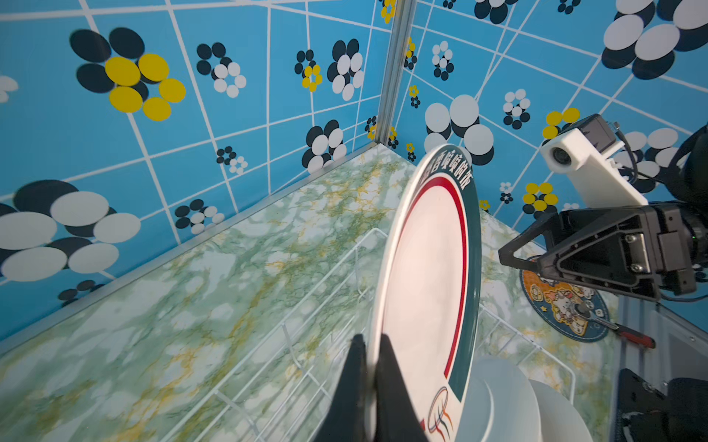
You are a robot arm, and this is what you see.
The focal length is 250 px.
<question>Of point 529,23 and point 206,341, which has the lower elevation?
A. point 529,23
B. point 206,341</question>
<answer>B.</answer>
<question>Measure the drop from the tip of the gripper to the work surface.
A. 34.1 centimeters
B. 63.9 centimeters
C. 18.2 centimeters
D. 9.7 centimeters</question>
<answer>A.</answer>
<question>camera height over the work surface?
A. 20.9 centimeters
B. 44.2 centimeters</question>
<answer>B.</answer>
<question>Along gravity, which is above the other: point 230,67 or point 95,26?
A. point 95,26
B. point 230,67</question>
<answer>A.</answer>
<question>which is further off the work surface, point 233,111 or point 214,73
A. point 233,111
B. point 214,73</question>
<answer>B.</answer>
